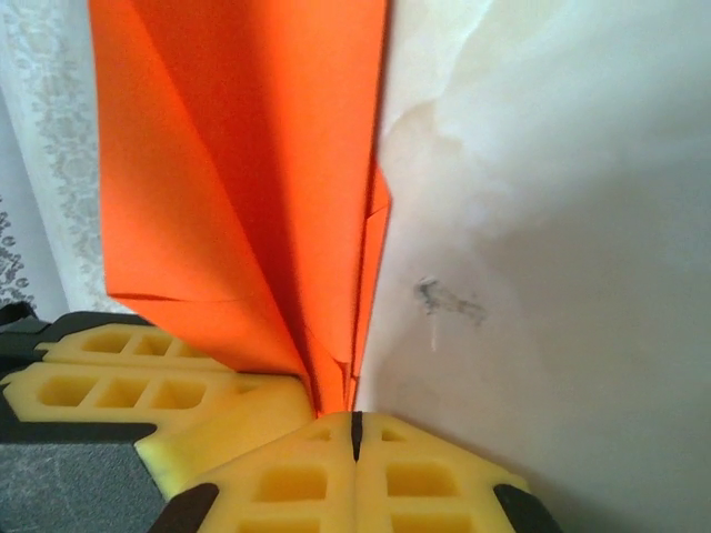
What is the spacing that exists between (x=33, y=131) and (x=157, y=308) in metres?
0.445

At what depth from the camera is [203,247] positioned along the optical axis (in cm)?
8.4

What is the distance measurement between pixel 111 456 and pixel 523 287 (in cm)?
7.8

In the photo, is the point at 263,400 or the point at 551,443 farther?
the point at 263,400

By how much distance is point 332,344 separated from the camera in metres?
0.093

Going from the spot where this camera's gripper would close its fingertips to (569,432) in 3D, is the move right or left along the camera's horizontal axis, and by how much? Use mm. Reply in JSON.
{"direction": "right", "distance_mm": 30}

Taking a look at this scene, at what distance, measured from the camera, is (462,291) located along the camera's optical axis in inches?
2.73

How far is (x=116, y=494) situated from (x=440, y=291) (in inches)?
2.87

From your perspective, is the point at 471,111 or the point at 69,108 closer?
the point at 471,111

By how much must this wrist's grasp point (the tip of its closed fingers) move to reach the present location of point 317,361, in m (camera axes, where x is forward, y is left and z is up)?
(0.006, 0.009, 0.015)

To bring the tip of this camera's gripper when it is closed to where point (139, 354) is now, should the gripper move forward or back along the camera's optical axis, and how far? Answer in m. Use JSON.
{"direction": "forward", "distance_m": 0.018}

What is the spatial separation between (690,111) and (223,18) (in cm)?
7.0

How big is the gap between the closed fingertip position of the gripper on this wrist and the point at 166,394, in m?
0.045

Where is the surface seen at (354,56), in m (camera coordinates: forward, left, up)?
(0.066, 0.000, 0.033)

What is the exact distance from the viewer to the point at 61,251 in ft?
1.636

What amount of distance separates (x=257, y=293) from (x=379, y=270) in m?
0.027

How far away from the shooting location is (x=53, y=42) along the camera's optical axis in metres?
0.249

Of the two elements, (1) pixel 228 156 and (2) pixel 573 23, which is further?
(1) pixel 228 156

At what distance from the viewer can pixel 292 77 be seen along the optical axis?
7.2cm

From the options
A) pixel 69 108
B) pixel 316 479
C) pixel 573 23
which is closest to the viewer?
pixel 573 23

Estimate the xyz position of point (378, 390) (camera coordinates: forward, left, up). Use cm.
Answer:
(9.4, -0.5, -2.6)

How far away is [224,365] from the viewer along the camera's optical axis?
0.108 m

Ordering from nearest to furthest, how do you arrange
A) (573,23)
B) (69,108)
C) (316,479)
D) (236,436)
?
(573,23), (316,479), (236,436), (69,108)

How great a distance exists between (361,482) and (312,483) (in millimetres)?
11

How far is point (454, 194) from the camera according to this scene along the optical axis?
66 millimetres

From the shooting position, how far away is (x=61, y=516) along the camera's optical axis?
0.272ft

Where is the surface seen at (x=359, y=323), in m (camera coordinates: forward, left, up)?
(0.088, -0.001, -0.011)
